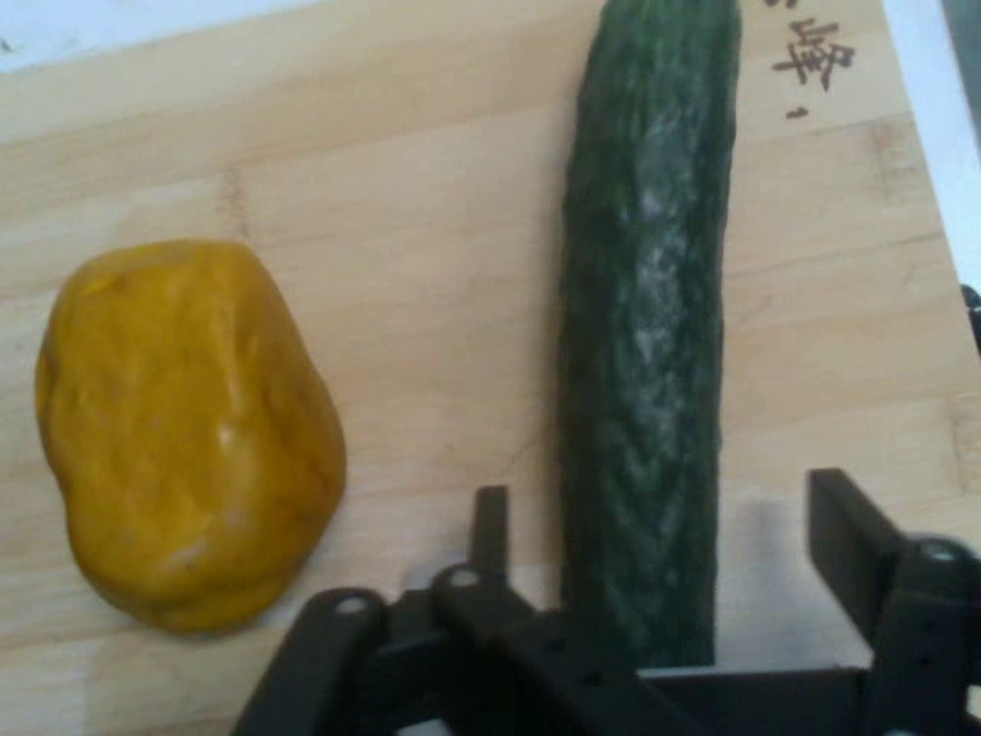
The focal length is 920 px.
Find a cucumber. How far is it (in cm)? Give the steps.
Location: (646, 206)
Endpoints: (562, 327), (723, 334)
Span in the image = sqrt((723 - 562)**2 + (334 - 327)**2) = 161 px
True span ~ 3.7 cm
Distance = focal length * true span / span in the image = 920 * 3.7 / 161 = 21.1 cm
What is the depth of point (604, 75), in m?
0.224
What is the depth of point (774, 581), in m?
0.228
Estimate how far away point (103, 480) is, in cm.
19.9
